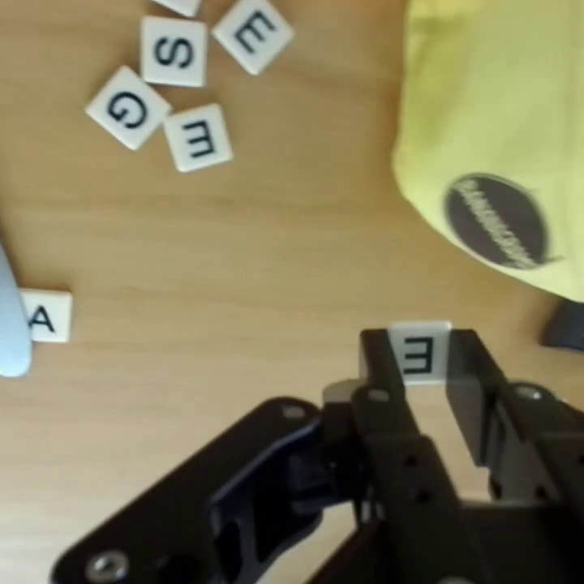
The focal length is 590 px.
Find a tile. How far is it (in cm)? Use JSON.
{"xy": [129, 108], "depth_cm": 18.5}
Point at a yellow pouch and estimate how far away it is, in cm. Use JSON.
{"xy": [518, 63], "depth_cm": 17.3}
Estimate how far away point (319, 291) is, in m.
0.237
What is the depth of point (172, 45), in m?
0.181
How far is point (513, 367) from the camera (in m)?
0.285
